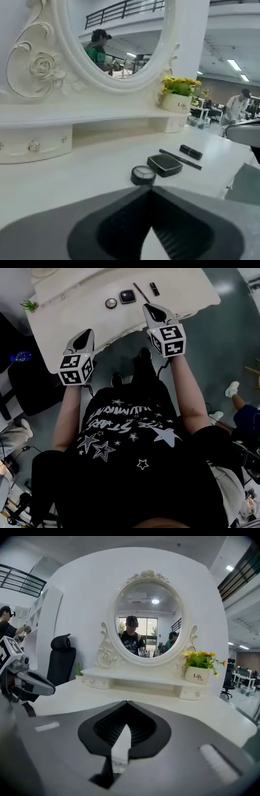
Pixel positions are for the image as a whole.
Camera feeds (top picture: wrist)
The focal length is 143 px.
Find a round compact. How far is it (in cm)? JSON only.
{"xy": [142, 175], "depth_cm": 26.0}
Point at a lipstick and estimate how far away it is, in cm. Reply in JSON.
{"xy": [192, 152], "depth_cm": 42.5}
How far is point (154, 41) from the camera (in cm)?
384.4
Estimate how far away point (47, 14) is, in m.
0.262
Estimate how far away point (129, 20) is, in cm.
410.2
